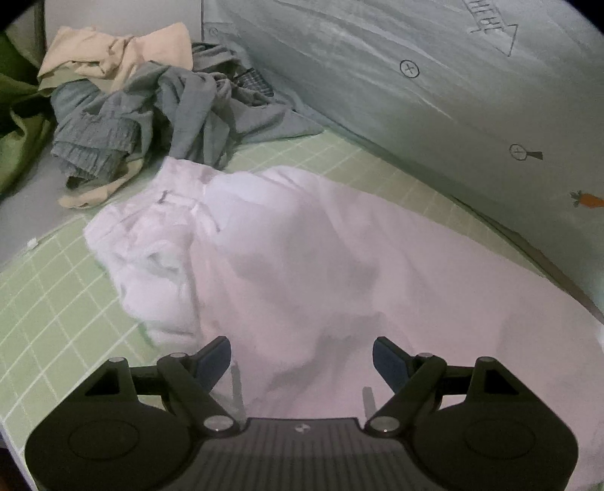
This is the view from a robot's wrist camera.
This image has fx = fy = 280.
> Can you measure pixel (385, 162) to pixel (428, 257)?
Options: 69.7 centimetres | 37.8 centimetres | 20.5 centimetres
20.5 centimetres
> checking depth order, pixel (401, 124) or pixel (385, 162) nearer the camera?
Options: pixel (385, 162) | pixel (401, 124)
pixel (401, 124)
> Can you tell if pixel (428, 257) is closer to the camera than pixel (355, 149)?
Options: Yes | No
Yes
